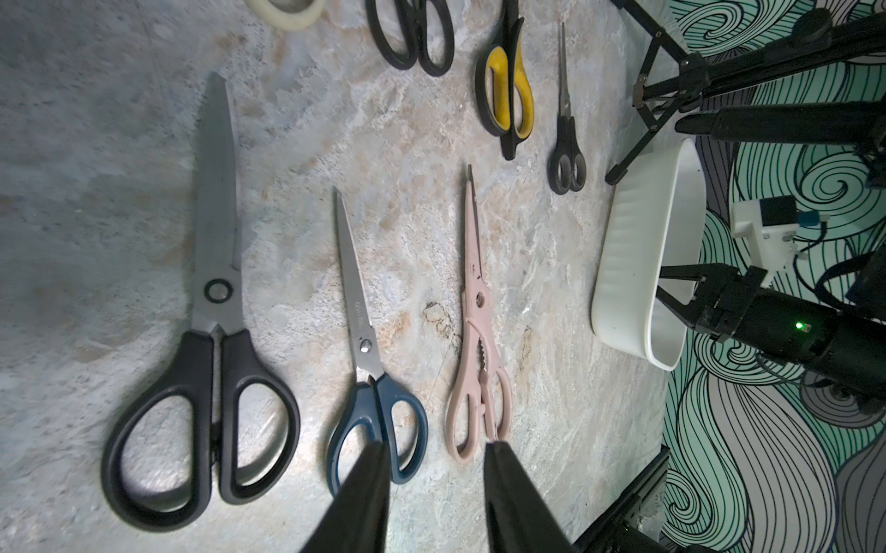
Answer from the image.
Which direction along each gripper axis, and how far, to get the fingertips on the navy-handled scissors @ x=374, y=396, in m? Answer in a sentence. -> The gripper should go 0.037 m left, 0.050 m down and 0.071 m forward.
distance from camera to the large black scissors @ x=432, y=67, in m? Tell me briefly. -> The large black scissors @ x=432, y=67 sit about 0.190 m away.
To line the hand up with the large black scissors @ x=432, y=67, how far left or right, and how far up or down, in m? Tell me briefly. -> Shift it 0.003 m left and 0.112 m up.
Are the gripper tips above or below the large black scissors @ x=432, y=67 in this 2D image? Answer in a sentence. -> The gripper tips appear below the large black scissors @ x=432, y=67 in the 2D image.
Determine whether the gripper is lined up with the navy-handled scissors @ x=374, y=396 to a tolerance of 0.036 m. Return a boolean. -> false
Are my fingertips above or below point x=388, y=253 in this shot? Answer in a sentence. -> In the shot, the fingertips are below point x=388, y=253.
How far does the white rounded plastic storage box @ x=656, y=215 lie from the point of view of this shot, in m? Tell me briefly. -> It's roughly 0.322 m from the lens.
